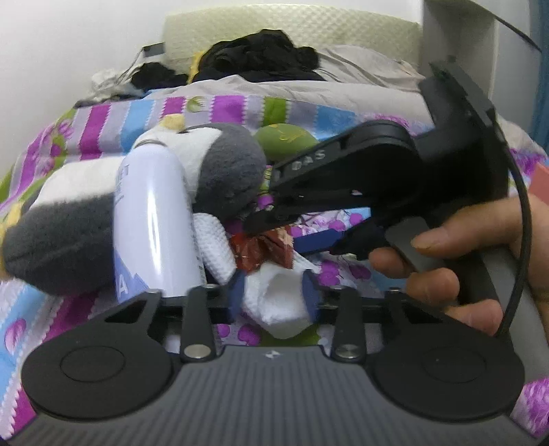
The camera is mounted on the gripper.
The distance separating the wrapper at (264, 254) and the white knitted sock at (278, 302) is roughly 48 millimeters.
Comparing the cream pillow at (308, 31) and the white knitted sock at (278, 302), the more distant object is the cream pillow.
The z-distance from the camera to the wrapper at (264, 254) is 204 millimeters.
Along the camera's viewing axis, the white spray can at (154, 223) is 136 millimeters out.
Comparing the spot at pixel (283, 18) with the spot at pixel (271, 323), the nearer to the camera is the spot at pixel (271, 323).
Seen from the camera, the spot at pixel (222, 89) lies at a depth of 474 millimeters.
